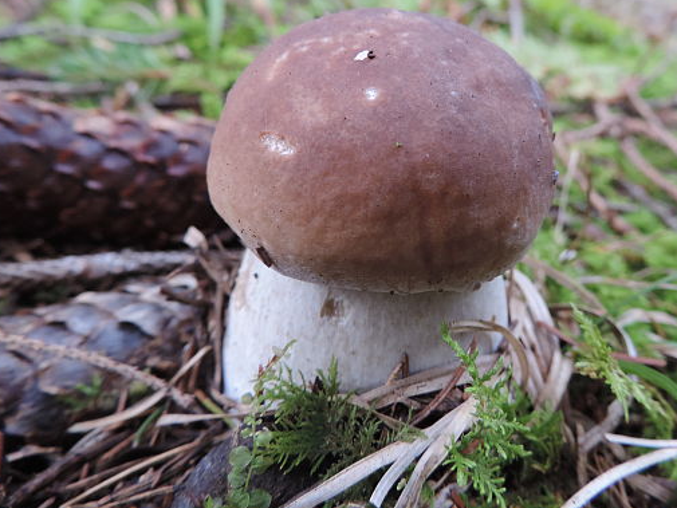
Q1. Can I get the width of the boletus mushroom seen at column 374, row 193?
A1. 0.079 m

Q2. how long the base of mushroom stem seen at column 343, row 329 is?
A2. 0.060 m

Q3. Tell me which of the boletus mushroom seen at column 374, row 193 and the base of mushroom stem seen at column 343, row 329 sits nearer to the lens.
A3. the boletus mushroom

